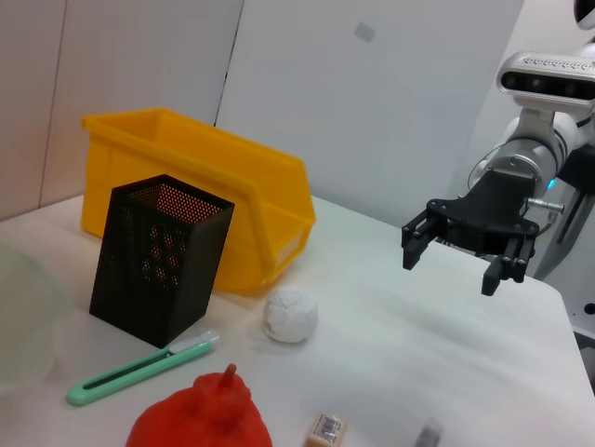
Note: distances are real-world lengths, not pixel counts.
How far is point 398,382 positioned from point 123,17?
1.560 feet

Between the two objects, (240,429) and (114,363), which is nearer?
(240,429)

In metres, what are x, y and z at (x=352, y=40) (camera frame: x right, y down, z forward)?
(0.095, -0.285, 0.875)

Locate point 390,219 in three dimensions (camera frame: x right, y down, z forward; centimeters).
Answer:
(16.4, -1.1, 94.0)

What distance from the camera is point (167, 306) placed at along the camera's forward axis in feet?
1.427

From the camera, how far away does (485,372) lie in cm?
55.1

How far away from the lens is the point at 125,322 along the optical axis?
0.452 metres

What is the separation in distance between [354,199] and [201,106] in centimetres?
29.2

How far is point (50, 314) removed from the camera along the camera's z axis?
36.9 centimetres

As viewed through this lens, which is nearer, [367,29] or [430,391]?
[430,391]

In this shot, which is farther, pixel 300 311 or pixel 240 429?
pixel 300 311

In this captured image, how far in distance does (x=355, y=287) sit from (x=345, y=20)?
0.444 m

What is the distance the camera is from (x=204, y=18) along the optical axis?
2.640 ft

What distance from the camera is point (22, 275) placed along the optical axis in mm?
394

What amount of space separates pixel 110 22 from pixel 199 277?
0.321 meters

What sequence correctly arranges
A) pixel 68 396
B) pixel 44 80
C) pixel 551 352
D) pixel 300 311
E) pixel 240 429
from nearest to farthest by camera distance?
pixel 240 429 < pixel 68 396 < pixel 300 311 < pixel 44 80 < pixel 551 352

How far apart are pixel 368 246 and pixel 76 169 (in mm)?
387

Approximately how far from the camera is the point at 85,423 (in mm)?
358

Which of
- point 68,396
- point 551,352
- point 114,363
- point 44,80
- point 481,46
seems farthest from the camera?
point 481,46

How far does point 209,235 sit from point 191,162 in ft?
0.314

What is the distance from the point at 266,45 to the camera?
2.998 feet

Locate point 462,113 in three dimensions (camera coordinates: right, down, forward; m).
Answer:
(0.260, -0.171, 0.865)

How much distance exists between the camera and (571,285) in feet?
6.739
